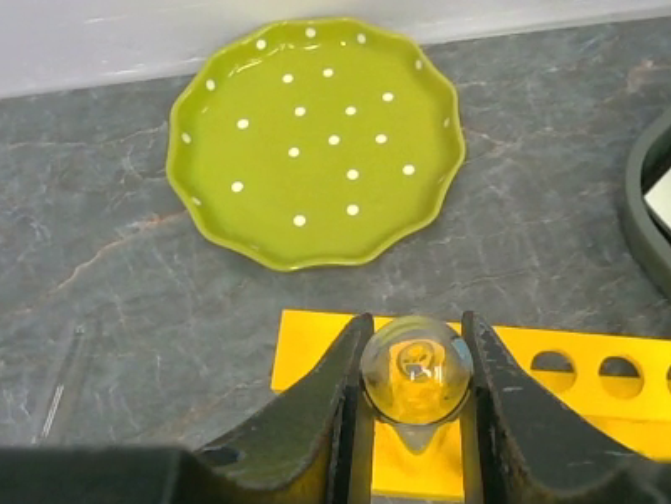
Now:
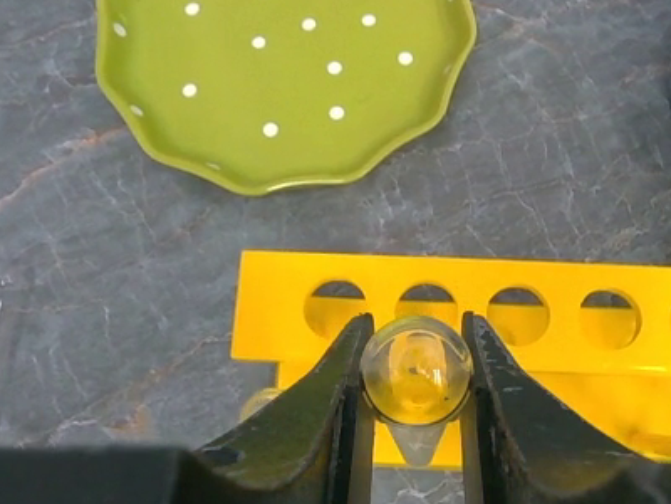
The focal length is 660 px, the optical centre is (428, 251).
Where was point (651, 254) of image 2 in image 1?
[597, 330]
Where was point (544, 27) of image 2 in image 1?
[519, 149]
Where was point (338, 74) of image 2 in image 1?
[355, 180]
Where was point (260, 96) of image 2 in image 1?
[293, 194]
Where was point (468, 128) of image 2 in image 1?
[456, 226]
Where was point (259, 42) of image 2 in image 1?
[294, 152]
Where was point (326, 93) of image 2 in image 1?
[345, 193]
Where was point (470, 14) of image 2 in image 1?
[460, 137]
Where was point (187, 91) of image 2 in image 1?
[235, 187]
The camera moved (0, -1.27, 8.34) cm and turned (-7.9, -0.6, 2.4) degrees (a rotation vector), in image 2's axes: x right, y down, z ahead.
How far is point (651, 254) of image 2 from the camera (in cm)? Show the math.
In image 1: (597, 330)
Lens distortion: small
With the camera's turn undone = (597, 330) rotated by (7.9, 0.6, -2.4) degrees = (605, 231)
Shift in x = 605 − 651 = -46 px
Pixels from centre = 605 − 428 = 177 px
Depth = (focal length × move right − pixels from centre × move ahead) ÷ shift = (660 × 0 − 177 × 8.34) ÷ (-46) = (0 − 1476.18) ÷ (-46) = -1476.18 ÷ (-46) = 32.1 cm
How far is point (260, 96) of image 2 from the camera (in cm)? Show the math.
In image 1: (293, 194)
Lens distortion: small
With the camera's turn undone = (293, 194) rotated by (7.9, 0.6, -2.4) degrees = (293, 107)
Shift in x = 293 − 260 = 33 px
Pixels from centre = 293 − 428 = -135 px
Depth = (focal length × move right − pixels from centre × move ahead) ÷ shift = (660 × 0 − (-135) × 8.34) ÷ 33 = (0 − (-1125.9)) ÷ 33 = 1125.9 ÷ 33 = 34.1 cm
